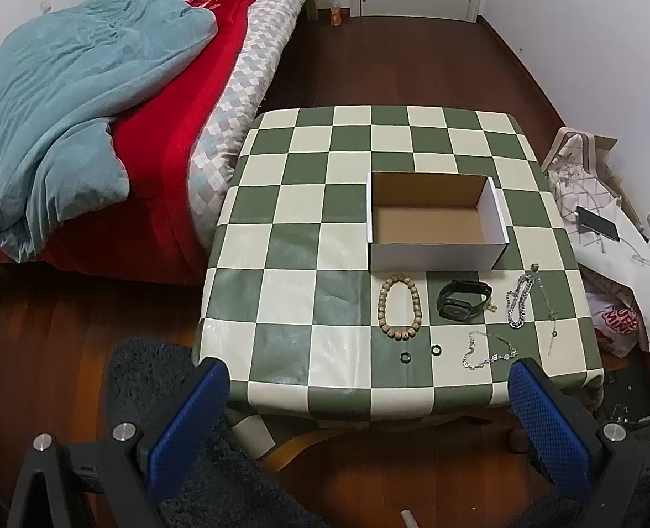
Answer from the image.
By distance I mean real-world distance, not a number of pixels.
<question>Can you estimate how far the spot at pixel x=407, y=110 is from the spot at pixel x=318, y=268? Round it.</question>
<answer>It comes to 41 centimetres.</answer>
<question>Please give distance of the spot at pixel x=486, y=87 from the spot at pixel x=404, y=89. Round it.</question>
<answer>~45 centimetres</answer>
<question>Given 50 centimetres, is the spot at pixel x=308, y=124 nearer the camera than that?</question>
<answer>no</answer>
<question>Can you tell me whether the spot at pixel x=184, y=6 or the spot at pixel x=318, y=268 is closer to the camera?</question>
<answer>the spot at pixel x=318, y=268</answer>
<question>Do you think the spot at pixel x=407, y=110 or the spot at pixel x=404, y=89 is closer to the camera?</question>
<answer>The spot at pixel x=407, y=110 is the nearer one.</answer>
